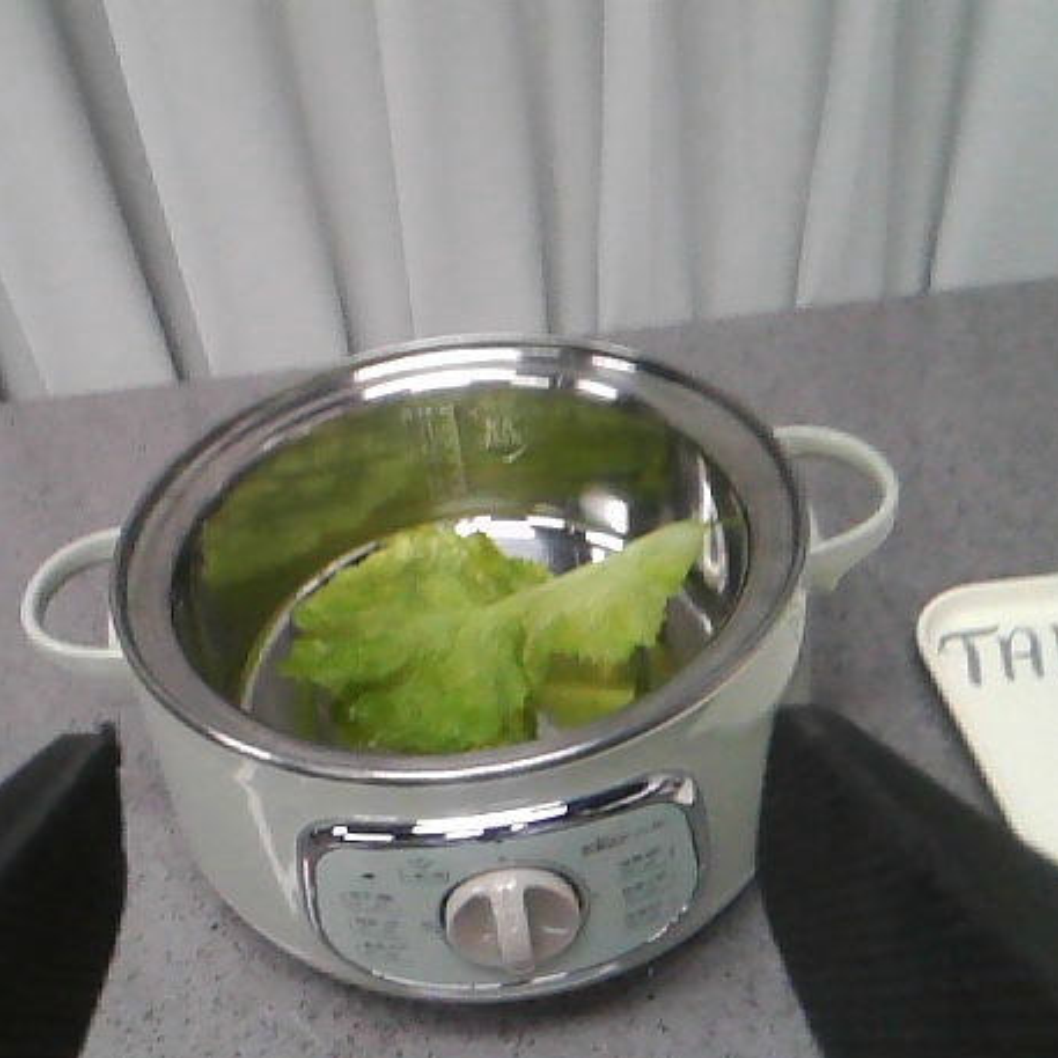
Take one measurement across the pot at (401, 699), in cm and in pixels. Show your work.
Actual size: about 25.5 cm
Endpoints: (299, 956), (545, 339)
Size in the image = sqrt((545 - 299)^2 + (956 - 339)^2) = 664 px
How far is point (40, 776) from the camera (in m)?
0.101
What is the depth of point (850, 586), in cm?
53.0
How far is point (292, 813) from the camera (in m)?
0.325
